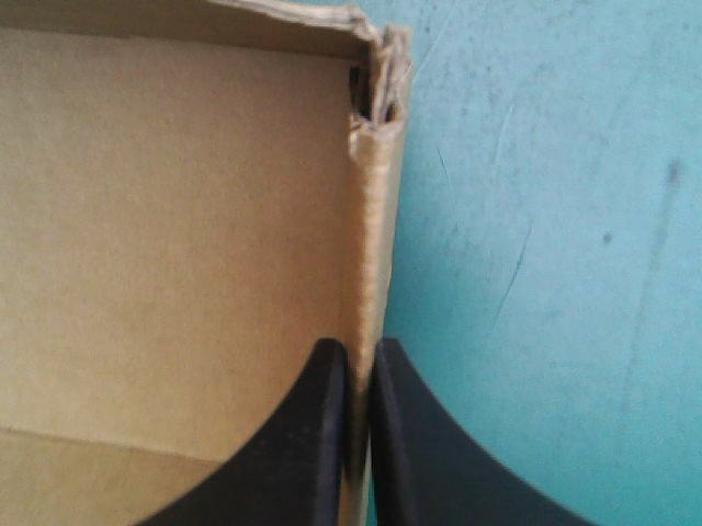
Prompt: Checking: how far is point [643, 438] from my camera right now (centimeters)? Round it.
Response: 22 cm.

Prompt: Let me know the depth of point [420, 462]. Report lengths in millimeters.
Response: 74 mm.

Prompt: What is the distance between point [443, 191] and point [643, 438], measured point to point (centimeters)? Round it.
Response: 13 cm.

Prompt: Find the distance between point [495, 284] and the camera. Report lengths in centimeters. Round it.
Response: 23 cm.

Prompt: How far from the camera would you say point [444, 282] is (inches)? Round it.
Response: 9 in.

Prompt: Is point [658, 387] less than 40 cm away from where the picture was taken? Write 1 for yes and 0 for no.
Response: 1

